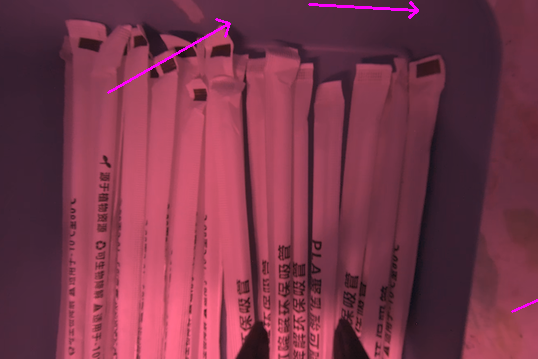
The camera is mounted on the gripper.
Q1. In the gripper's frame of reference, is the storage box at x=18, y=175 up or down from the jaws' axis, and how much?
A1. up: 3.3 cm

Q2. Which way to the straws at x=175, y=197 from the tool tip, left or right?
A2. left

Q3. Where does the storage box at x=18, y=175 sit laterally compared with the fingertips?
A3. left: 12.2 cm

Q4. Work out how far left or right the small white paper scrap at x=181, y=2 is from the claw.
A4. left: 4.3 cm

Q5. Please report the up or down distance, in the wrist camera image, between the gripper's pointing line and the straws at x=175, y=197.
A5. up: 2.2 cm

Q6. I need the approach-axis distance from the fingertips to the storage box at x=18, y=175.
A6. 4.4 cm

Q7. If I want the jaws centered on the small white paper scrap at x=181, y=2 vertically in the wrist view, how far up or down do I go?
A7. up: 9.5 cm

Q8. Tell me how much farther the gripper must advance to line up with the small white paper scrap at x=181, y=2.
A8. 5.9 cm

